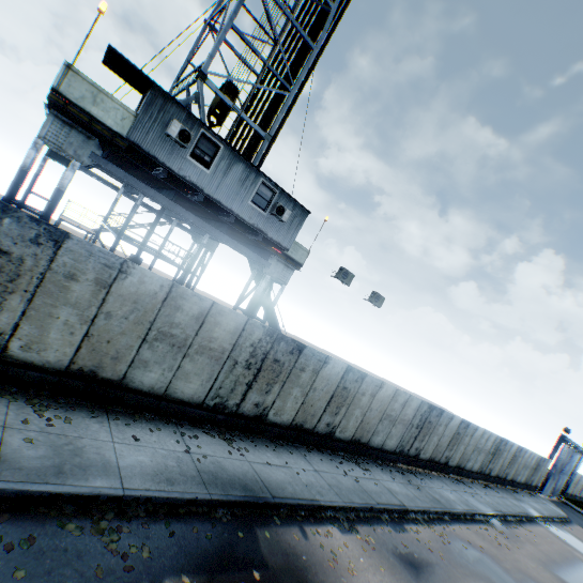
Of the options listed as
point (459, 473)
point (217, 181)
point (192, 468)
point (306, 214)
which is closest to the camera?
point (192, 468)

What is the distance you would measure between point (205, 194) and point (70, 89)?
444 centimetres

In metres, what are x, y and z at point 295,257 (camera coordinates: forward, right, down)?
(16.08, 0.16, -1.56)

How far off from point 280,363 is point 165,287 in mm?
4515

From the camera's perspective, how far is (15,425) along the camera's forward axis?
595 cm

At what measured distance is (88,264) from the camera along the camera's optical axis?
7207 millimetres

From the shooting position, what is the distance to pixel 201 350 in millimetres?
9220

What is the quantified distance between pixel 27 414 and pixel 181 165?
8134 mm

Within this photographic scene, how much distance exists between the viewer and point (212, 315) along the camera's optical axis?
9.13 metres

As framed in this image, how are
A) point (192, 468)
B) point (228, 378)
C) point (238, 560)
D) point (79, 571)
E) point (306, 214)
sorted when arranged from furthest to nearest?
point (306, 214)
point (228, 378)
point (192, 468)
point (238, 560)
point (79, 571)

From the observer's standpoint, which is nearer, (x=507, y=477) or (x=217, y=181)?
(x=217, y=181)

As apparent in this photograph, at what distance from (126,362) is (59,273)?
8.38ft

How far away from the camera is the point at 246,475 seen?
845cm

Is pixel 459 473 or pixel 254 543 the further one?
pixel 459 473

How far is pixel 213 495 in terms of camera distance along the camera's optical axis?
7.00m

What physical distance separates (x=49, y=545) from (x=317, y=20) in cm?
2209

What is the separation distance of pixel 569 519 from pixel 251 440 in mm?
35116

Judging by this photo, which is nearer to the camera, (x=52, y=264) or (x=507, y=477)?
(x=52, y=264)

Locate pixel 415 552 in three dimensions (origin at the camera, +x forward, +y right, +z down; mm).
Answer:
(9704, 3579, 7582)

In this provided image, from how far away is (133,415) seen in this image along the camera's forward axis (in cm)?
833

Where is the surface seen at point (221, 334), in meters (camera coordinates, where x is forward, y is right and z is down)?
(9.45, -1.96, 1.21)

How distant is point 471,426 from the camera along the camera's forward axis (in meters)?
20.4

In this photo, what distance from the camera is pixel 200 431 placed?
369 inches
